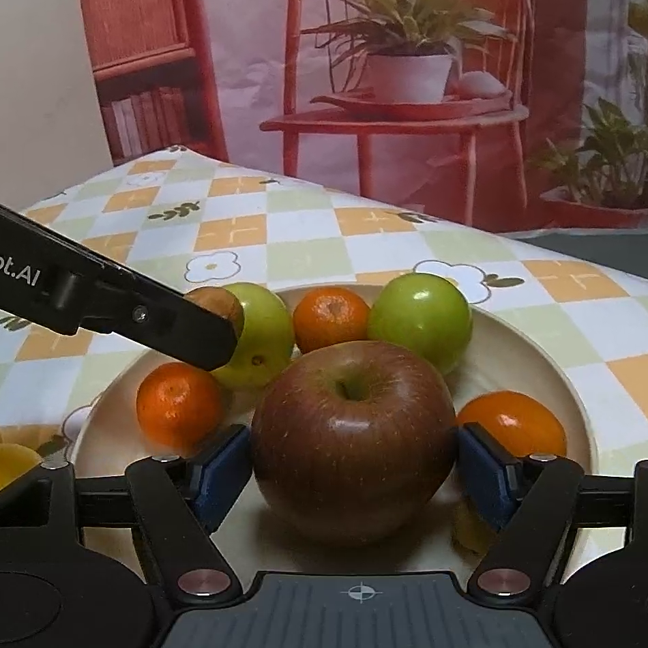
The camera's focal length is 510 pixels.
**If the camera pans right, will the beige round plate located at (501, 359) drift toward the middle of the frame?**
yes

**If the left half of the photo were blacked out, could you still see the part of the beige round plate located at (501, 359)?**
yes

